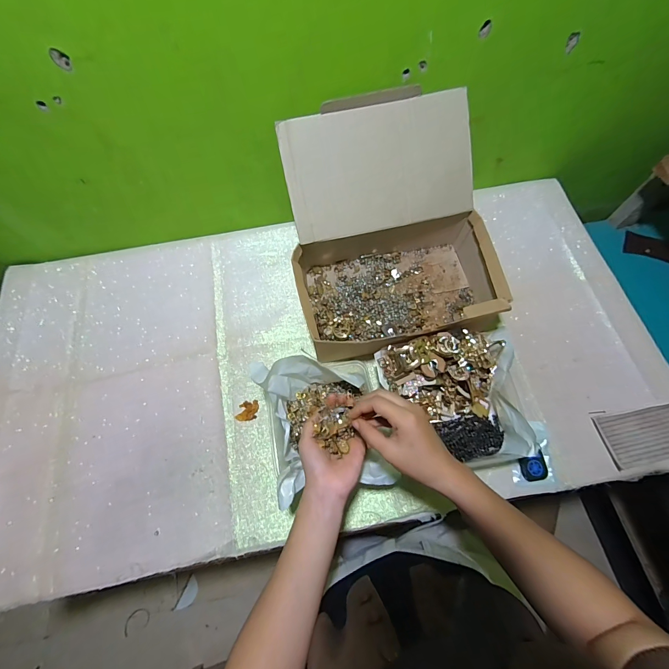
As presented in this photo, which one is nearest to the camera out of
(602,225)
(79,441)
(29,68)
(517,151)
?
(29,68)

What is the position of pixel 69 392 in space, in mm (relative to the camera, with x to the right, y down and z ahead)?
(-475, 104, 596)

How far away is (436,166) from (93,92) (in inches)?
20.18

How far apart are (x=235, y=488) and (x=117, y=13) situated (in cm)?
63.6

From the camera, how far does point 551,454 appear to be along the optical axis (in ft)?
1.727

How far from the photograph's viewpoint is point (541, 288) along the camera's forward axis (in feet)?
2.074

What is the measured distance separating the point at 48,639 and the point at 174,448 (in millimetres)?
1067

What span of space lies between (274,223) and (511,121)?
48.7 centimetres

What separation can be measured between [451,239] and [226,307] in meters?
0.468

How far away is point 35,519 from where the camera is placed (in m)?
0.513

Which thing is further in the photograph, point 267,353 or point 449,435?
point 267,353

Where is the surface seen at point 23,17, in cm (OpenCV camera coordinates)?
(-34.7, -35.3, 37.0)

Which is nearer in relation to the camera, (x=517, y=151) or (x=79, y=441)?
(x=79, y=441)

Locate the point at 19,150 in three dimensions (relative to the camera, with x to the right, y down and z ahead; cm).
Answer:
(-47.9, -28.0, 50.5)

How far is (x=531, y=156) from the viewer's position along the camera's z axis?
0.680 m

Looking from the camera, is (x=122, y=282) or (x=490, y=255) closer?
(x=490, y=255)

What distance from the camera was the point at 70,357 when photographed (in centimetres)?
61.5

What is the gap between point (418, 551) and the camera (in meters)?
0.423

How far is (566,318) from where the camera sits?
0.604 m

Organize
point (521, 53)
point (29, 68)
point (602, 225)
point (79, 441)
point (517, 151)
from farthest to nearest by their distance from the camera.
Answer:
point (602, 225) → point (517, 151) → point (79, 441) → point (521, 53) → point (29, 68)

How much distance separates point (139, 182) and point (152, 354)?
12.02 inches

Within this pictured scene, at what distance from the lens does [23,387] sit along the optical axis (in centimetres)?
59.2

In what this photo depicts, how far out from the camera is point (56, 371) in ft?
1.983
